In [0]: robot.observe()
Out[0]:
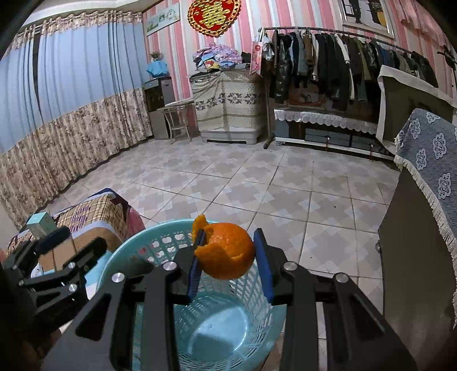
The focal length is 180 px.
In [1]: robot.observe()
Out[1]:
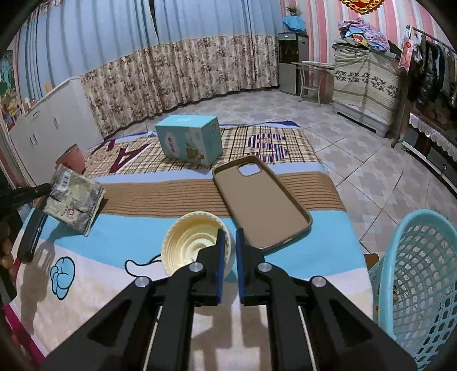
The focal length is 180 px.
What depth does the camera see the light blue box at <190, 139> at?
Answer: 0.26 meters.
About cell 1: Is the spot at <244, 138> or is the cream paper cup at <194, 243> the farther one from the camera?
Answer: The spot at <244, 138>.
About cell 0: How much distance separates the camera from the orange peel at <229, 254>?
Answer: 0.10 meters.
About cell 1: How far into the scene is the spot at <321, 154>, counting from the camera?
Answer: 1.08 meters.
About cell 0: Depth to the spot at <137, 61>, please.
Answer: 2.11 meters.
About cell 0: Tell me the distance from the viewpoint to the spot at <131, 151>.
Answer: 2.43 meters.
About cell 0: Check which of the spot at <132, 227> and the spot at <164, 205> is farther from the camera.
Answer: The spot at <164, 205>.
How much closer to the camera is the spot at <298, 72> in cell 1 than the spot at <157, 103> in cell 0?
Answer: 0.41 meters.
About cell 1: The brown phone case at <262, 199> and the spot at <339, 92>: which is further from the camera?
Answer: The spot at <339, 92>.
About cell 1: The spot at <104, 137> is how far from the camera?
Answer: 1.77 meters.
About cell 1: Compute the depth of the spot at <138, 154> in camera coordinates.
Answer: 0.34 meters.
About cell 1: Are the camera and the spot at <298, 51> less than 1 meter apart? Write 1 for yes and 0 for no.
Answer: 0
